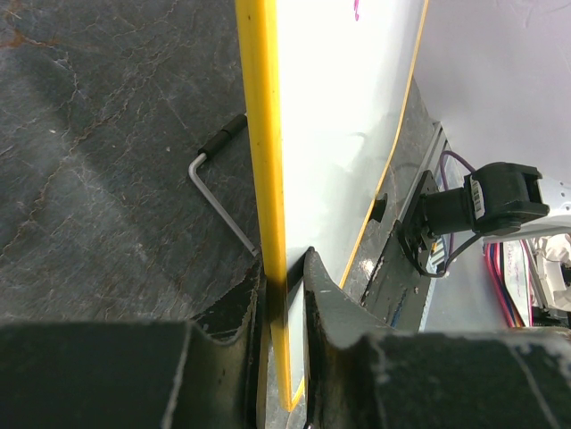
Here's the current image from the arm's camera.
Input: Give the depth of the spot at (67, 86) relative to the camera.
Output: Approximately 18.0cm
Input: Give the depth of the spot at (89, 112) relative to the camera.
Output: Approximately 18.6cm
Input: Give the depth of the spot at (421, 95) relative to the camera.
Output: Approximately 71.7cm
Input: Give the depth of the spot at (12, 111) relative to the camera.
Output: Approximately 15.9cm
